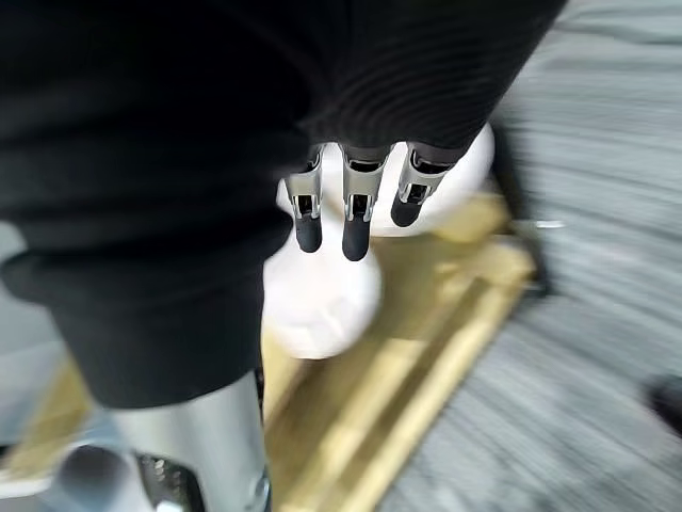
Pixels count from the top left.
(1) Which of the spot at pixel column 536, row 460 and the spot at pixel column 91, row 270 is at the front, depth-wise?
Options: the spot at pixel column 91, row 270 | the spot at pixel column 536, row 460
Solution: the spot at pixel column 91, row 270
(2) Which of the spot at pixel column 455, row 462 and the spot at pixel column 377, row 174 is at the front, depth-wise?
Options: the spot at pixel column 455, row 462 | the spot at pixel column 377, row 174
Solution: the spot at pixel column 377, row 174
(3) Estimate depth: the spot at pixel column 556, row 177.
Options: 28.2cm | 58.0cm
Solution: 58.0cm
